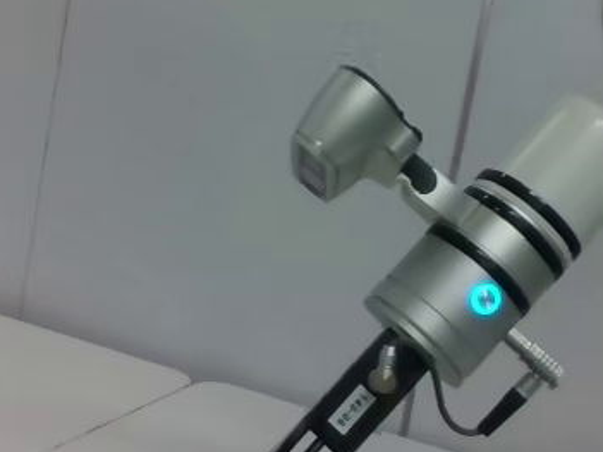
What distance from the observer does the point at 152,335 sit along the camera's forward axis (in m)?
0.868

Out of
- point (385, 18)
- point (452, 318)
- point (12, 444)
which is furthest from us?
point (385, 18)

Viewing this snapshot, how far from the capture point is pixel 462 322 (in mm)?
445

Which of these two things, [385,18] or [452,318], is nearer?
[452,318]

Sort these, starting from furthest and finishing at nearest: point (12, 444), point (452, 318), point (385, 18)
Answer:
point (385, 18) > point (12, 444) > point (452, 318)

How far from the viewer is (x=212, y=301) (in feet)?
2.772

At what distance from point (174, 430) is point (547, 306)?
0.898 feet

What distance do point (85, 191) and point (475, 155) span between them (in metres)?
0.332

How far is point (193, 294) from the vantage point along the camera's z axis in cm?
85.0

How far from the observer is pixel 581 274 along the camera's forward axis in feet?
2.433

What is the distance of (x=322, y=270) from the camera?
0.808m

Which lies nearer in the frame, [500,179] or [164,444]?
[500,179]

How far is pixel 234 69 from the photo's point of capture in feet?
2.686

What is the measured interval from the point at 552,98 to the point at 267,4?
0.228 meters

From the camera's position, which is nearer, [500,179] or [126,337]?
[500,179]

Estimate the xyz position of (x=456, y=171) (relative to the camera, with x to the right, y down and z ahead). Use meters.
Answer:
(0.112, -0.040, 0.761)

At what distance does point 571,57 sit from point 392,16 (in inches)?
5.16

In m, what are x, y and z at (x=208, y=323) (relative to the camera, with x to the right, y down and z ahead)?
(-0.075, 0.079, 0.847)

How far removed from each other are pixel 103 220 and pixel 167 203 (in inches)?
2.47

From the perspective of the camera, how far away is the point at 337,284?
2.639 feet

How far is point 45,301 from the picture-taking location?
90.2cm

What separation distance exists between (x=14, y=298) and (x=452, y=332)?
564 mm

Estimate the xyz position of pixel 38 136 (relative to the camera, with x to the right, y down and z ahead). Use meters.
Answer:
(-0.226, -0.077, 0.891)
